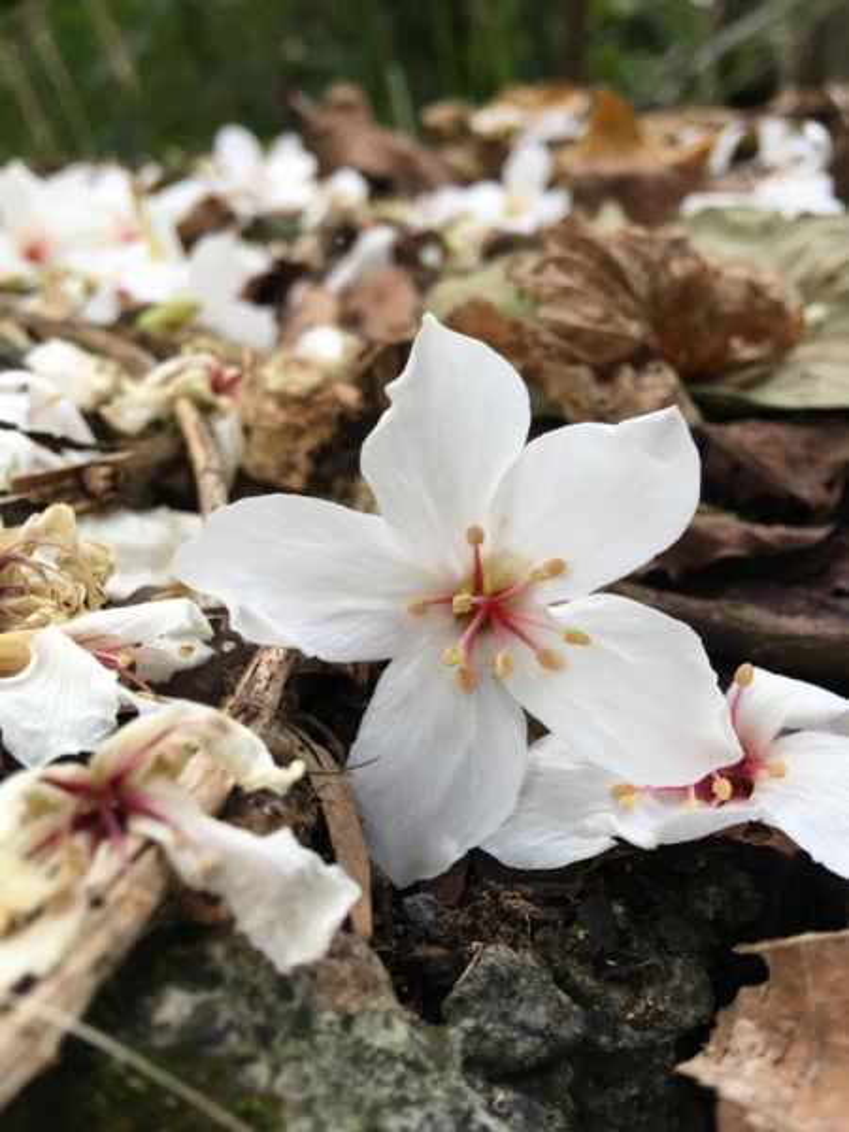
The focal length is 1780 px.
the flower center at <499, 614> width across	14mm
true width of the white flower at <482, 600>	42mm
the white petal at <306, 576> span across	13mm
the gray rock at <510, 1014> width (real)	11mm
farther one between the flower center at <499, 614> and the thin twig at <142, 1068>	The flower center
